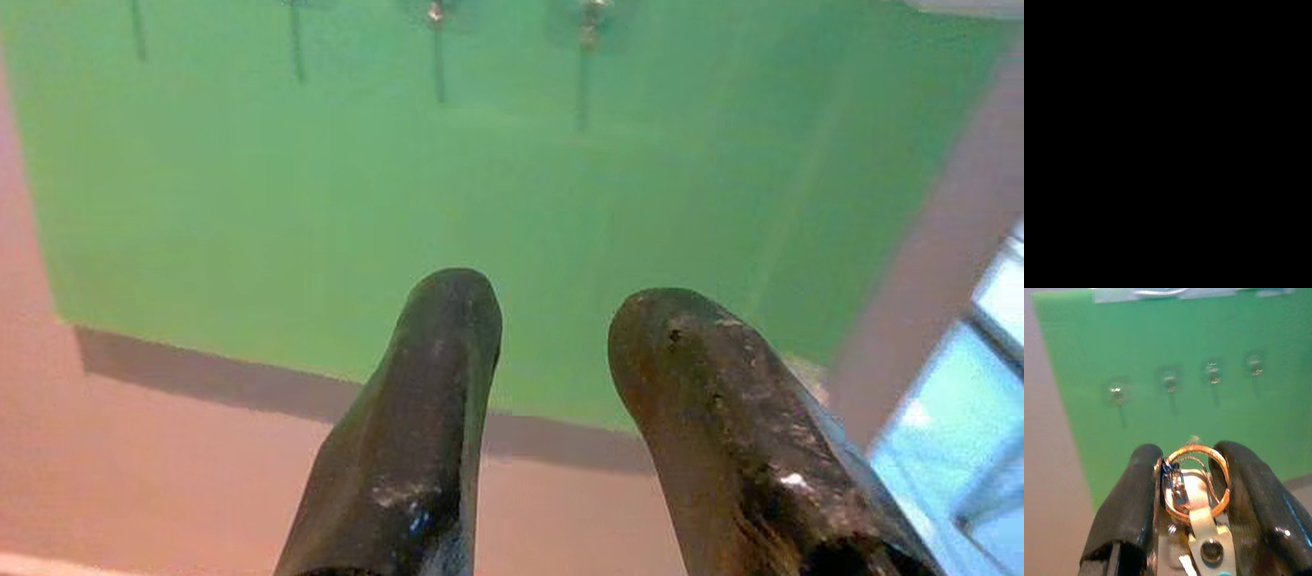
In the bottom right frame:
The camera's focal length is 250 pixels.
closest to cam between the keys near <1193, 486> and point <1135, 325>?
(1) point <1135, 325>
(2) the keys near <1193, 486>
(2)
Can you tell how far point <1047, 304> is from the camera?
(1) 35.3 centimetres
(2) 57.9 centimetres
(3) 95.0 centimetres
(1)
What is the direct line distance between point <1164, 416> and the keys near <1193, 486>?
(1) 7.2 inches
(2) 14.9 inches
(2)
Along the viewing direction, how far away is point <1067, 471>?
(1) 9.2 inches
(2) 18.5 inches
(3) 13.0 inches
(2)
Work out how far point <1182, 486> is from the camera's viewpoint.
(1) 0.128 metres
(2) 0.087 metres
(2)
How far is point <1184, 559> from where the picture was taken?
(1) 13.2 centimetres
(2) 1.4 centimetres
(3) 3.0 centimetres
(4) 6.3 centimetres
(4)
